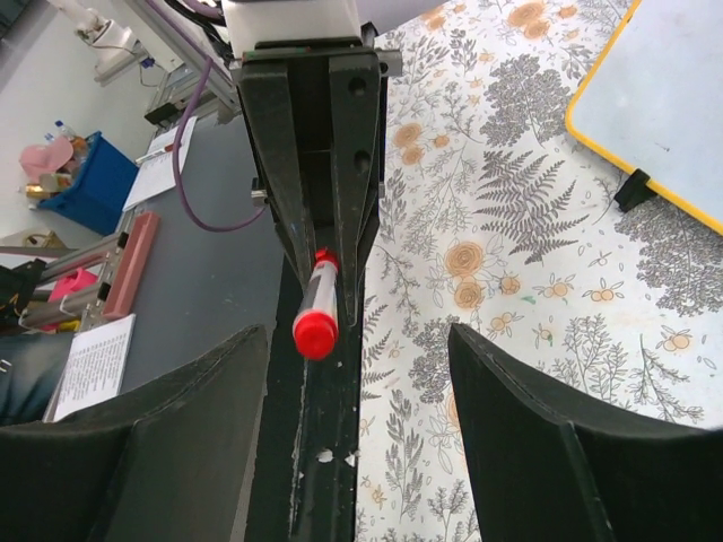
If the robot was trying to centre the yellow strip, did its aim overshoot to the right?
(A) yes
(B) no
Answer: B
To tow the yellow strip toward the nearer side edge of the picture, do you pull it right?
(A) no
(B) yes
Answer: B
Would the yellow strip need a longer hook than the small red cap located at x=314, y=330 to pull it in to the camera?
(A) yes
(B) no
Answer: A
